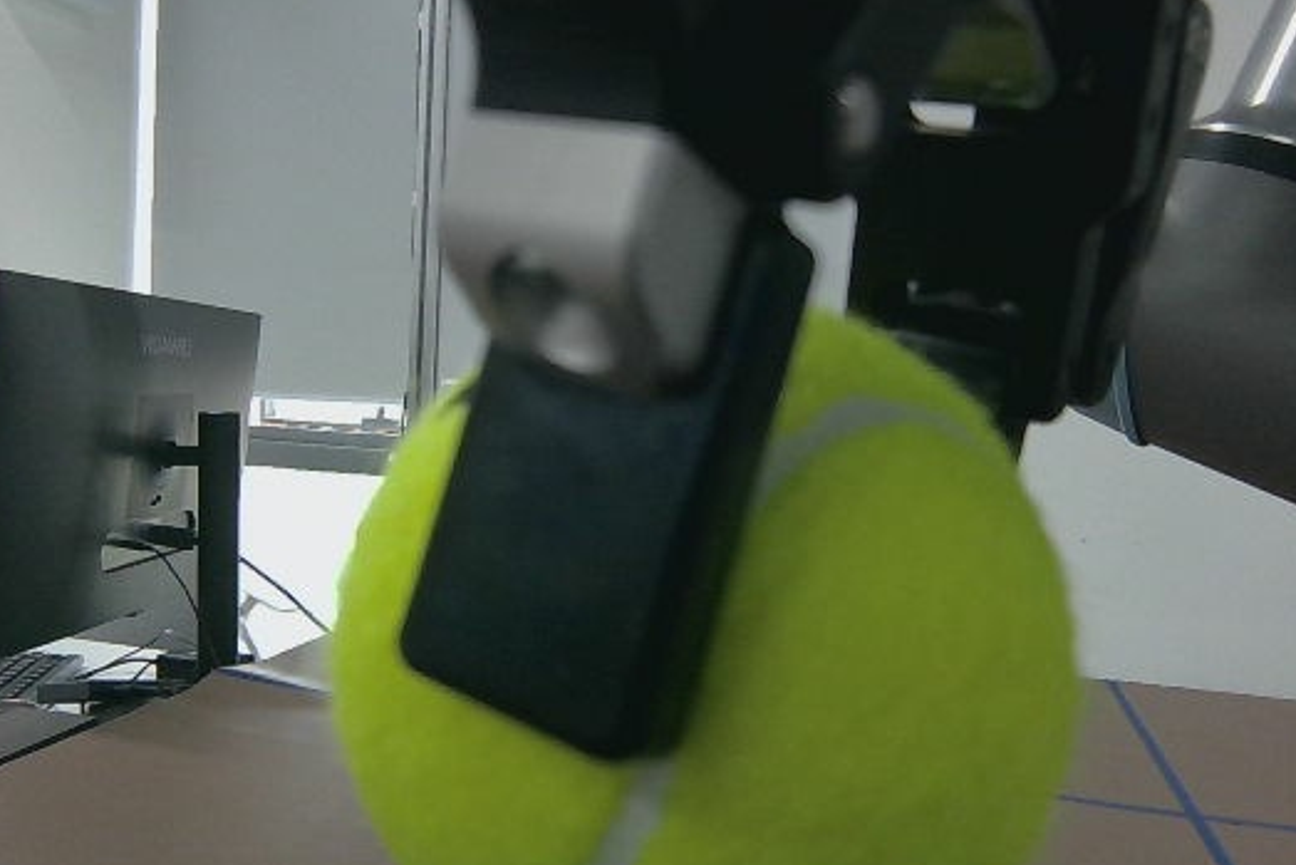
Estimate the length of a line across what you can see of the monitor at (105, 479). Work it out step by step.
Physical span ≈ 31.2 cm
Edges: (90, 630), (125, 294)
Span in the image = √((125 - 90)² + (630 - 294)²) = 338 px
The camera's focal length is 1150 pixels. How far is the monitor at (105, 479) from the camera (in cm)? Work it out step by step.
Depth = focal length × physical span / span in the image = 1150 × 31.2 / 338 = 106.2 cm
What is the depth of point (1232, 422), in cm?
28.5
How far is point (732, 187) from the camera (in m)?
0.078
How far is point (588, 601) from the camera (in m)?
0.082
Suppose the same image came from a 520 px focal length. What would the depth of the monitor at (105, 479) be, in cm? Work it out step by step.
Depth = focal length × physical span / span in the image = 520 × 31.2 / 338 = 48.0 cm
